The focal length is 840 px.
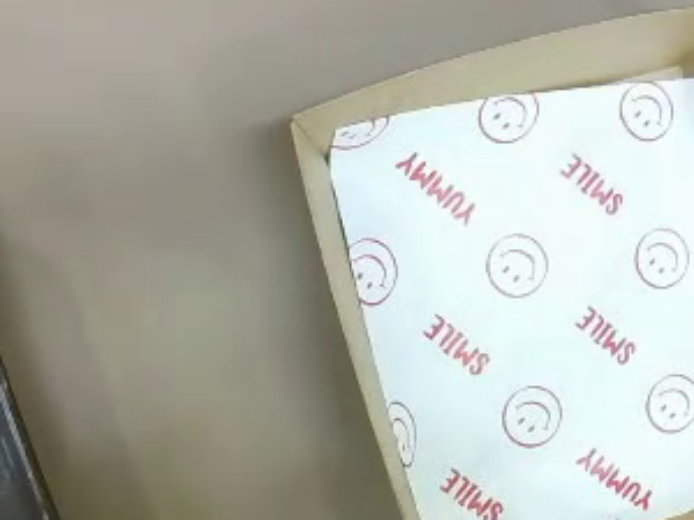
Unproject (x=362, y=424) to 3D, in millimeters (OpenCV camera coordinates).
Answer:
(4, 46, 230)

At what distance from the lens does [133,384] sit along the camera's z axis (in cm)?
22.5

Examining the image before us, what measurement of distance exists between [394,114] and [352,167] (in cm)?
1.9

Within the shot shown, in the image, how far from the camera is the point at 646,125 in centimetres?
23.4

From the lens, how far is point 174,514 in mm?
226

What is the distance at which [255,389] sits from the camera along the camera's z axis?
22.8 centimetres

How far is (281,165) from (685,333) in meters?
0.13

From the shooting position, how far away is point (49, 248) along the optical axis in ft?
0.73

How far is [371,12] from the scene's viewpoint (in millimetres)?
230

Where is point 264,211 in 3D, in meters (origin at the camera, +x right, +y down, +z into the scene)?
(-0.022, -0.013, 0.228)

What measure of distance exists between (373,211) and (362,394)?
1.99 inches

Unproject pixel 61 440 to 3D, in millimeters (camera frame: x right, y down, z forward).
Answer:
(-81, 50, 224)

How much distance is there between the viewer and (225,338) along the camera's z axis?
22.7cm

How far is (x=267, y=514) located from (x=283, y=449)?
20 mm

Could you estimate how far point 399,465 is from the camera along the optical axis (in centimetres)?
22.0

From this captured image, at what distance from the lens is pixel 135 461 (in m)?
0.23

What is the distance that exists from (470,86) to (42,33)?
0.12 metres

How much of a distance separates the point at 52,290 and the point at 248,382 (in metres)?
0.06
